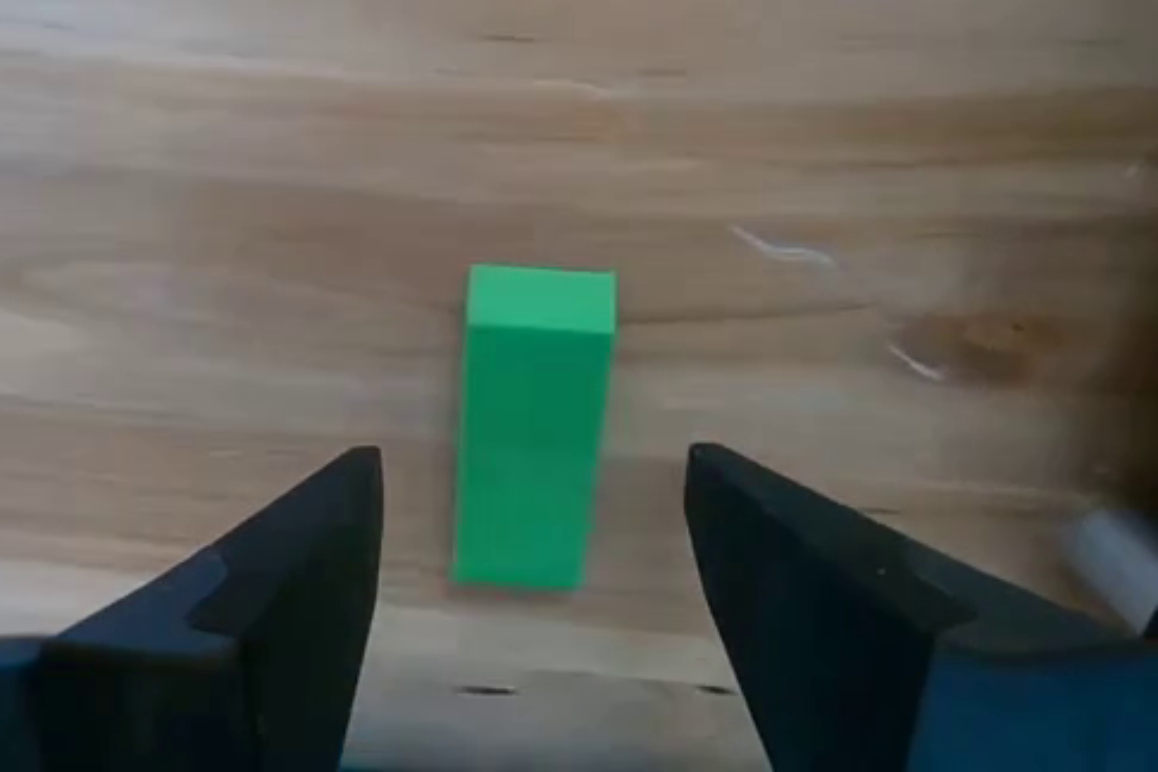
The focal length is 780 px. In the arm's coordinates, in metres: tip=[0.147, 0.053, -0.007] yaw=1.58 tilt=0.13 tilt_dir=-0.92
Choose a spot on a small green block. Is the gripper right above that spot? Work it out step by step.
Small green block: pixel (539, 308)
Spot straight below the gripper: (548, 464)
Offset right in the picture ~ -0.002 m
Offset up in the picture ~ 0.023 m
Picture right, in the arm's axes = (cos(yaw), sin(yaw)) = (cos(1.58), sin(1.58)) = (-0.009, 1.000)
Picture up, in the arm's axes = (-sin(yaw), cos(yaw)) = (-1.000, -0.009)
Move = offset right * picture right + offset up * picture up = -0.002 * (-0.009, 1.000) + 0.023 * (-1.000, -0.009) = (-0.023, -0.002) m
Goal = tip + move = (0.147, 0.053) + (-0.023, -0.002) = (0.124, 0.051) m
Length of the move = sqrt((-0.023)**2 + (-0.002)**2) = 0.023 m
Lined up (within 0.02 m)? 0.023 >= 0.02, so no
